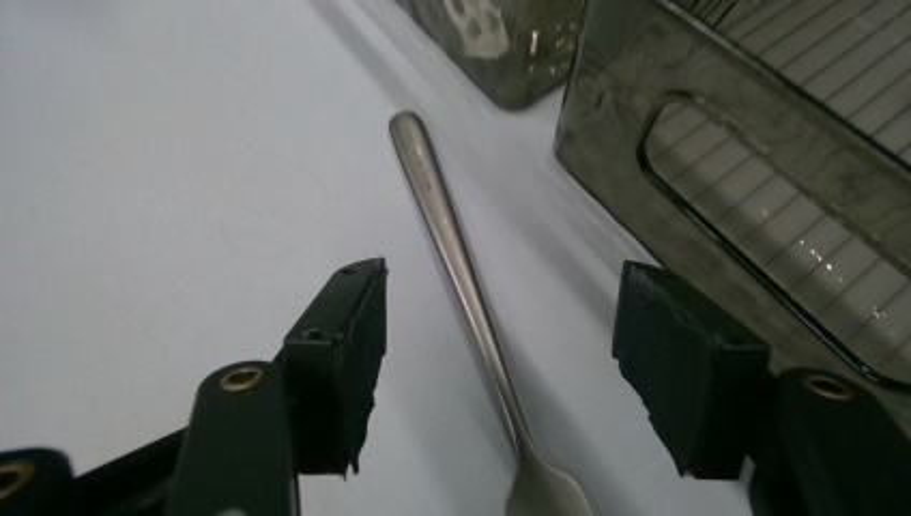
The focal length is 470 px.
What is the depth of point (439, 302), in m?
0.152
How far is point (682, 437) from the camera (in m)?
0.074
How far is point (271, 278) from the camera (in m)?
0.157
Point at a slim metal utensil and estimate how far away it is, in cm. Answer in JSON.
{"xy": [544, 493], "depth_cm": 12.8}
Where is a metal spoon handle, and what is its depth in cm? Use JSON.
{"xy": [407, 125], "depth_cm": 17.6}
